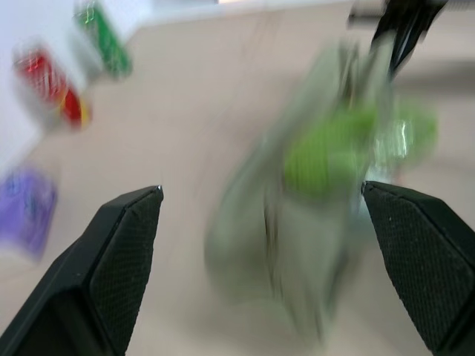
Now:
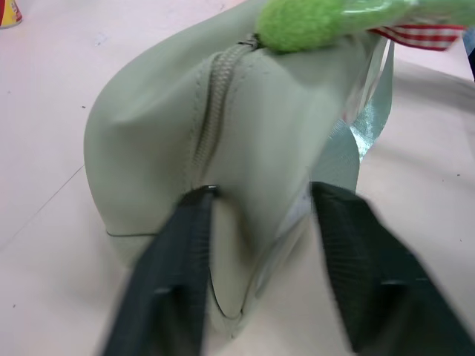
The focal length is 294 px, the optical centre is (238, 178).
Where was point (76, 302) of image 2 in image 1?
[204, 346]
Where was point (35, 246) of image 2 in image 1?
[163, 308]
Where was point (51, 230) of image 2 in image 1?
[169, 293]
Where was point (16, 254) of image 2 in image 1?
[152, 316]
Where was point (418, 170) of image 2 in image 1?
[458, 169]
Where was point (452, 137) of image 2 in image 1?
out of view
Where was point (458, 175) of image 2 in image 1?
out of view
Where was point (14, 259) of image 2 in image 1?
[153, 321]
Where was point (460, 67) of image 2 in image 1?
out of view
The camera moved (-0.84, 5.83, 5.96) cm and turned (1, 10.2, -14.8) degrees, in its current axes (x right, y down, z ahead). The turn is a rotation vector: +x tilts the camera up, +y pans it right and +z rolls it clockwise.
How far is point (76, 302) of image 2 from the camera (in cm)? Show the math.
In image 1: (204, 346)
Lens distortion: small
Corrected for the turn = (204, 346) rotated by (-1, -10.2, 14.8) degrees = (103, 340)
Disparity in y = 340 - 302 = 38 px
Pixels from centre = 340 - 178 = 162 px
Depth = (focal length · move down - pixels from centre · move ahead) / disparity = (294 · 5.83 - 162 · 5.96) / 38 = (1714.02 - 965.52) / 38 = 748.5 / 38 = 19.7 cm
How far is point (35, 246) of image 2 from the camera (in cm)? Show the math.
In image 1: (163, 308)
Lens distortion: small
Corrected for the turn = (163, 308) rotated by (-1, -10.2, 14.8) degrees = (69, 292)
Disparity in y = 292 - 246 = 46 px
Pixels from centre = 292 - 178 = 114 px
Depth = (focal length · move down - pixels from centre · move ahead) / disparity = (294 · 5.83 - 114 · 5.96) / 46 = (1714.02 - 679.44) / 46 = 1034.58 / 46 = 22.5 cm
